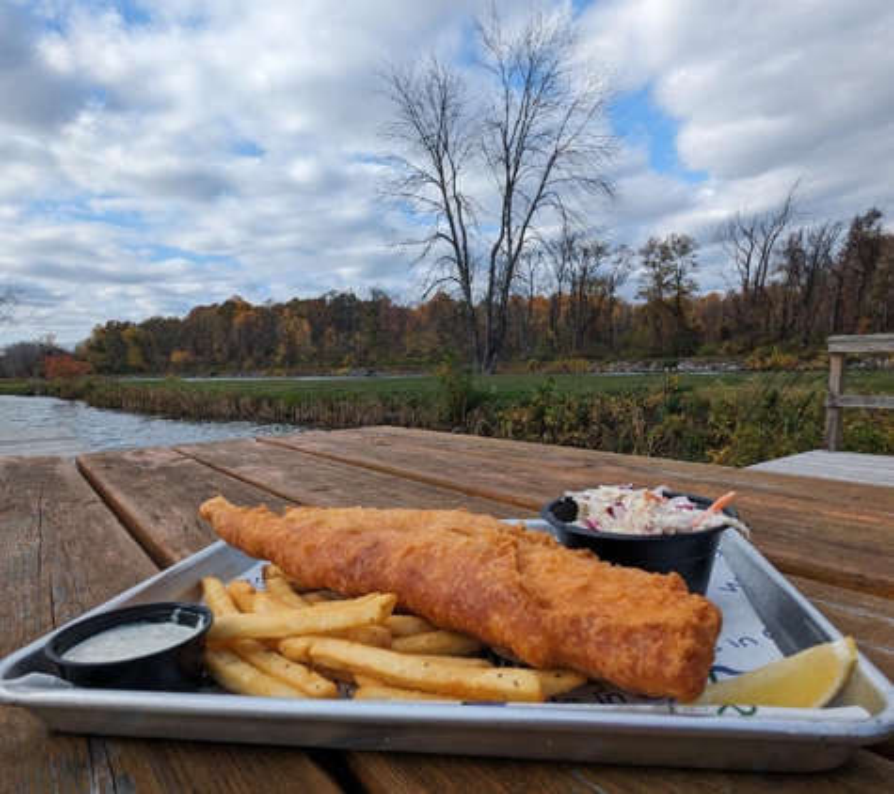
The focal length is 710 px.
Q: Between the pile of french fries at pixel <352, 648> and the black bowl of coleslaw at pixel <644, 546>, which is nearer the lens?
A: The pile of french fries.
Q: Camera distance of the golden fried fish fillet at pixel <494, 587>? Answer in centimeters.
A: 27.1cm.
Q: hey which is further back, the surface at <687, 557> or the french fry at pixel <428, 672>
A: The surface at <687, 557>.
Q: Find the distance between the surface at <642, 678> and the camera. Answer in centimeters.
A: 22.6cm.
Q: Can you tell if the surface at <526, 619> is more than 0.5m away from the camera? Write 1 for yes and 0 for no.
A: 0
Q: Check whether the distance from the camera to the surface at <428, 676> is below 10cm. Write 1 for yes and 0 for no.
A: 0
